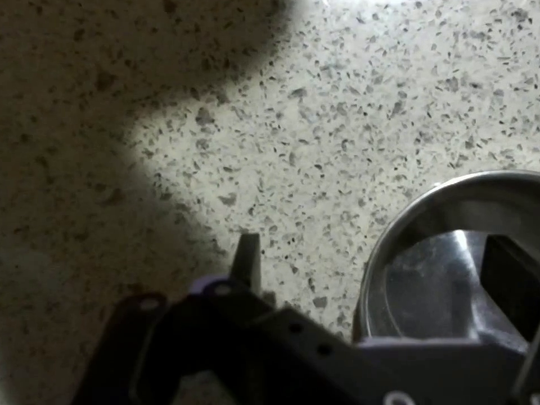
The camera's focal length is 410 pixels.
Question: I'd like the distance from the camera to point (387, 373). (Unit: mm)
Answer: 76

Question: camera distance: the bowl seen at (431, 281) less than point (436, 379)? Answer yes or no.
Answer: No.

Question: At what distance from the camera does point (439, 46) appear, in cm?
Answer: 19.1

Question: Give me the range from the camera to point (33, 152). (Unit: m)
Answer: 0.233

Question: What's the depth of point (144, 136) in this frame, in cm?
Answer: 22.1

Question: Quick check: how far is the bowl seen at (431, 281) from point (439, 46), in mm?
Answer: 112

